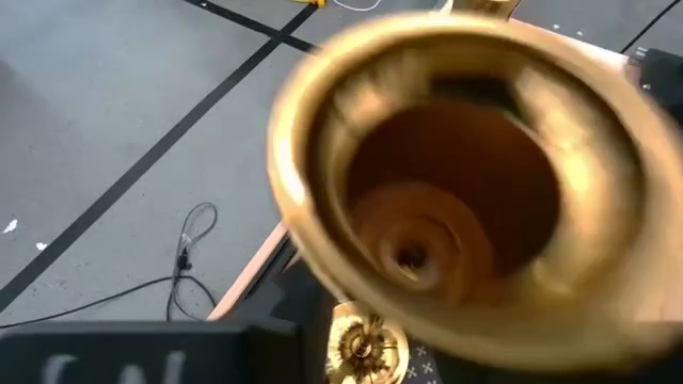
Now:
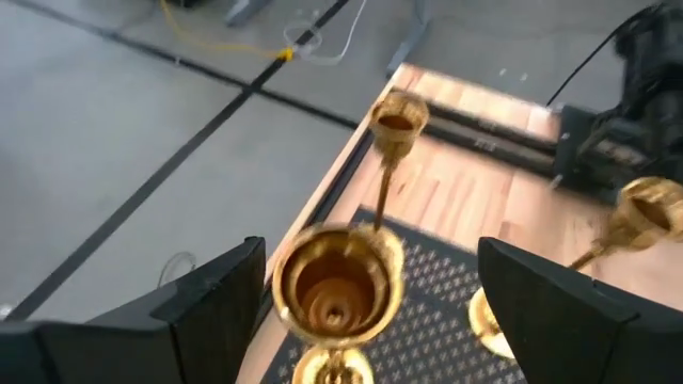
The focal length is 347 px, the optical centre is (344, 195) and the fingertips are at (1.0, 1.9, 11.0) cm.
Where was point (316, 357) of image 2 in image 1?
[341, 317]
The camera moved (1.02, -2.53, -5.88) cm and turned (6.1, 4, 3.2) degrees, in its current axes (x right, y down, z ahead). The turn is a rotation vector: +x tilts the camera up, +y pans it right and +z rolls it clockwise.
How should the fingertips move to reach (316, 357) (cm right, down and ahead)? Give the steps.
Same point in image 1: (341, 317)
Lens distortion: small
Without the rotation = (341, 317) rotated by (-6.1, -4, -3.2) degrees = (324, 361)
Disparity in x = 324 - 316 = 8 px, too small to triangulate
Depth ≈ 29.2 cm
Right of the camera ≈ -2.4 cm
Down from the camera ≈ 13.8 cm
From the fingertips = (right, down, depth) - fingertips = (-2.4, 13.8, 29.2) - (1.0, 1.9, 11.0) = (-3.4, 11.9, 18.2) cm
Between the fingers? no
